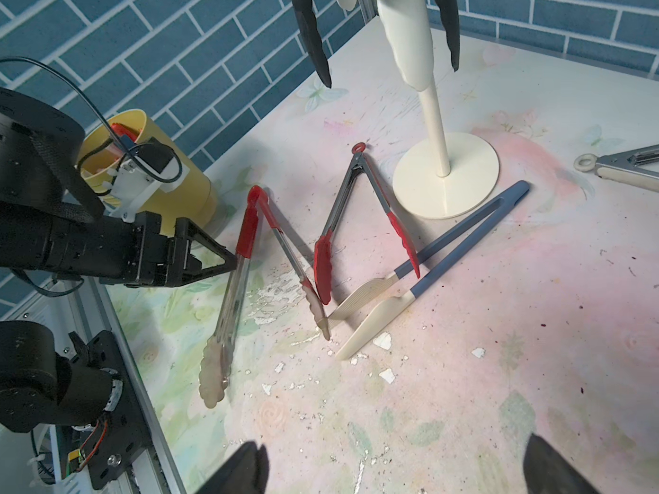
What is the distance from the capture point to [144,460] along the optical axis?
1.311 ft

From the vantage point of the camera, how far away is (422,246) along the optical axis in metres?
0.384

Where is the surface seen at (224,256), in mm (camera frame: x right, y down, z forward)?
(-123, 12, 416)

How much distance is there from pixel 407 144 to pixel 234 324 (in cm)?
34.4

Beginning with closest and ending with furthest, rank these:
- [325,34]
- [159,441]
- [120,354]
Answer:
[159,441]
[120,354]
[325,34]

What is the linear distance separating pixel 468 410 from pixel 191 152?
652 mm

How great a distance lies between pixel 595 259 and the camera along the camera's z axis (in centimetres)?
28.9

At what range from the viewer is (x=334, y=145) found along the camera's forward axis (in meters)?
0.547

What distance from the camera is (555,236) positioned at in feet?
1.042

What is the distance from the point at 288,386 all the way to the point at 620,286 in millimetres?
361

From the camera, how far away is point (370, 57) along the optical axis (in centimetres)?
64.2

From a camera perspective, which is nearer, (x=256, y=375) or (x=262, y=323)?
(x=256, y=375)

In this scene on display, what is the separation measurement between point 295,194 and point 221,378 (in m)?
0.267

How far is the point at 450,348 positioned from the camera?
30.8cm

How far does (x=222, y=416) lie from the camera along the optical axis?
15.09 inches

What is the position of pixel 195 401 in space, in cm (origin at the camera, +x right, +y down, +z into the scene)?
(-15.8, 17.6, 41.0)

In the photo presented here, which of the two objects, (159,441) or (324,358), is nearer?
(324,358)

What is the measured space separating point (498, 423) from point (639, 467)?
106 millimetres

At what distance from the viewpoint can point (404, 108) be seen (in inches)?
20.64

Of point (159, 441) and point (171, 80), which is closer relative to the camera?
point (159, 441)

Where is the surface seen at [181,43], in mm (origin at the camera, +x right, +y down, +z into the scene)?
(-236, -312, 602)

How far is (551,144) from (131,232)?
0.488 meters

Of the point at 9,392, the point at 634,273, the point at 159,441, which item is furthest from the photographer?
the point at 159,441
